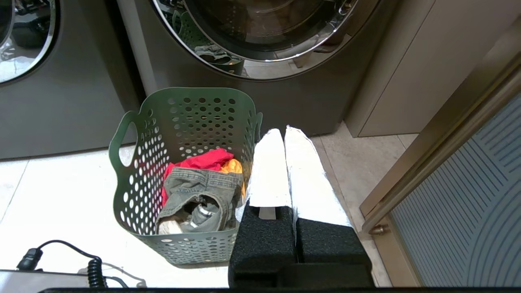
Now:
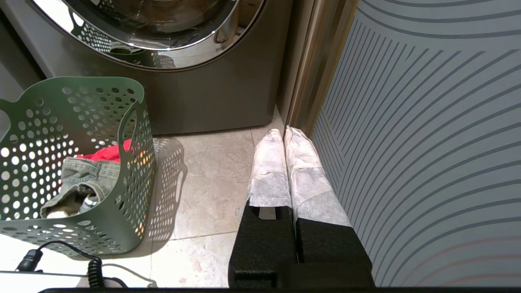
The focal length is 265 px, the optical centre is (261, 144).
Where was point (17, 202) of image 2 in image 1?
[142, 213]
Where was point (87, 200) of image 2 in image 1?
[202, 210]
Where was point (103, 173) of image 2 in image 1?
[212, 183]
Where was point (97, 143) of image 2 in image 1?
[184, 151]
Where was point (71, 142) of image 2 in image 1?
[165, 151]
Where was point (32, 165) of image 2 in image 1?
[148, 175]
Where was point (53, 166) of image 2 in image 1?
[156, 175]
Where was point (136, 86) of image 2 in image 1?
[240, 97]
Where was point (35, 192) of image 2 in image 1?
[149, 201]
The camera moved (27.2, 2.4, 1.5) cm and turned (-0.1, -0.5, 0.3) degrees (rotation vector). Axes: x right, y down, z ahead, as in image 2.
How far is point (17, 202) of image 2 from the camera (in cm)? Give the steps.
Match in image 1: (142, 213)
Lens distortion: small
Corrected for the turn = (142, 213) rotated by (0.1, 0.5, -0.3) degrees = (145, 213)
Shift in x = 145 − 17 = 128 px
Pixels from centre = 145 − 261 = -116 px
Depth = (focal length × move right − pixels from centre × move ahead) ÷ shift = (265 × 27.2 − (-116) × 1.5) ÷ 128 = (7208 − (-174)) ÷ 128 = 7382 ÷ 128 = 57.7 cm
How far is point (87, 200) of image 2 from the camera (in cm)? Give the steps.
Match in image 1: (202, 210)
Lens distortion: small
Corrected for the turn = (202, 210) rotated by (0.1, 0.5, -0.3) degrees = (205, 210)
Shift in x = 205 − 87 = 118 px
Pixels from centre = 205 − 261 = -56 px
Depth = (focal length × move right − pixels from centre × move ahead) ÷ shift = (265 × 27.2 − (-56) × 1.5) ÷ 118 = (7208 − (-84)) ÷ 118 = 7292 ÷ 118 = 61.8 cm
